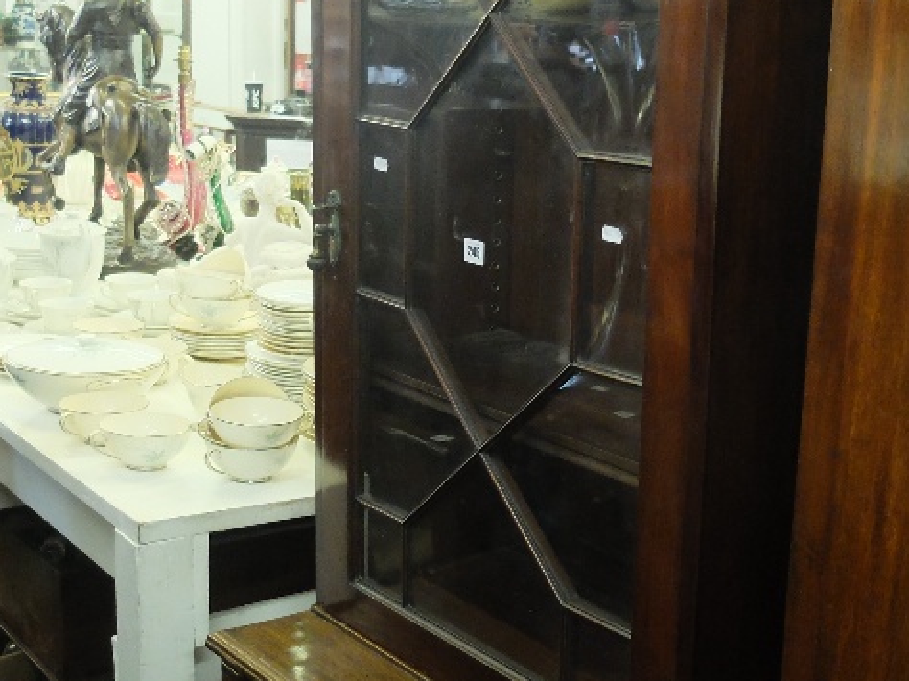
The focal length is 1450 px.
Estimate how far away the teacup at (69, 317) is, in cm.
252.9
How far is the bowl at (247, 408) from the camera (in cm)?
195.6
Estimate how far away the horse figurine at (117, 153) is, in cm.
282.4
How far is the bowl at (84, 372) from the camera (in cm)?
222.1
